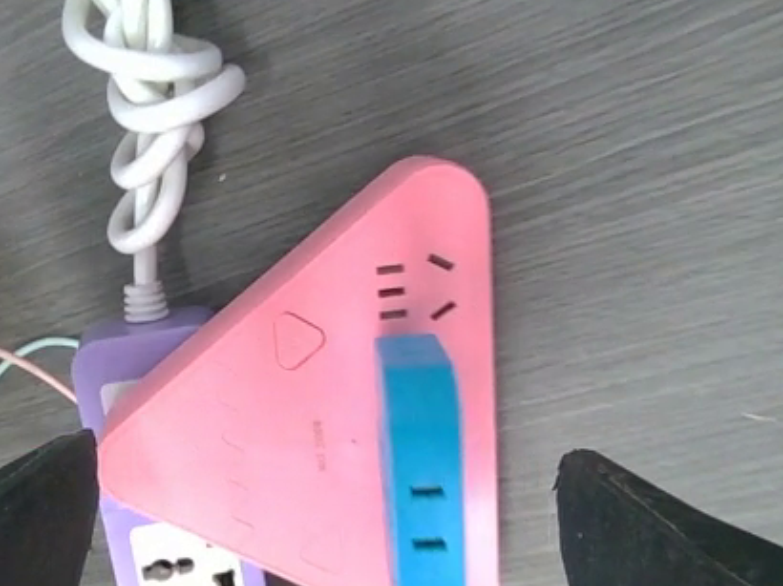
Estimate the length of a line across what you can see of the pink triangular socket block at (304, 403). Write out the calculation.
Real span ≈ 10.7 cm
Endpoints: (119, 403), (493, 403)
Span in the image = 493 - 119 = 374 px
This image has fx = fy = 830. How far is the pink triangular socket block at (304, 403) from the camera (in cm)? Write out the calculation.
Depth = focal length · real span / span in the image = 830 · 10.7 / 374 = 23.7 cm
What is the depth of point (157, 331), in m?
0.254
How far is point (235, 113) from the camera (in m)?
0.264
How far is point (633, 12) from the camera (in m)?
0.224
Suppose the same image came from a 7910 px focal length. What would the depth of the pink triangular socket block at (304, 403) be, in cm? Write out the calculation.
Depth = focal length · real span / span in the image = 7910 · 10.7 / 374 = 226.3 cm
